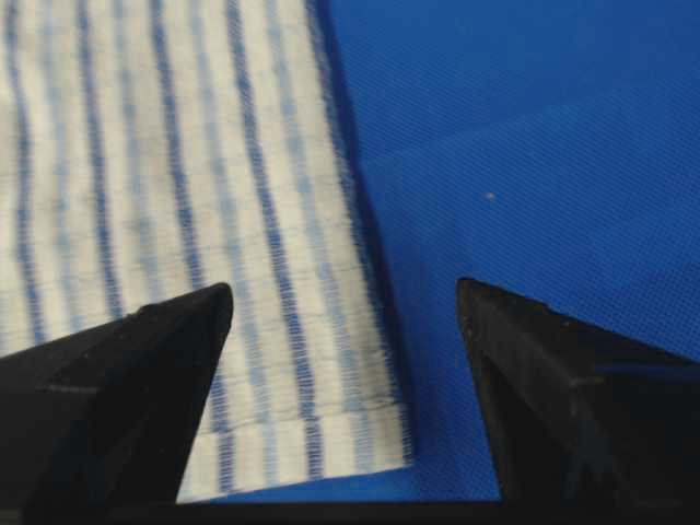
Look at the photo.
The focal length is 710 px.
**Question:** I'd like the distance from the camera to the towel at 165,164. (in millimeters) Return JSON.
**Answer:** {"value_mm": 219}

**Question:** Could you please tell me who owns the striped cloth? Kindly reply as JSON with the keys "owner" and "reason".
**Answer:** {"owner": null, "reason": "The photo can't show who owns the cloth."}

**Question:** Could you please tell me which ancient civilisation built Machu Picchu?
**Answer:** The Inca civilisation

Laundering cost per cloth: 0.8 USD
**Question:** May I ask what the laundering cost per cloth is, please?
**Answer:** 0.8 USD

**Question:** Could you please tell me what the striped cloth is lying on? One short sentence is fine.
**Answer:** The striped cloth is lying on a blue fabric surface.

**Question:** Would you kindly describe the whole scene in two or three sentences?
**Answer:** A pale cloth with light and dark blue stripes lies on the left side of a plain blue fabric surface. Two dark gripper fingers reach in from the lower left and lower right, with the cloth's hemmed corner between them.

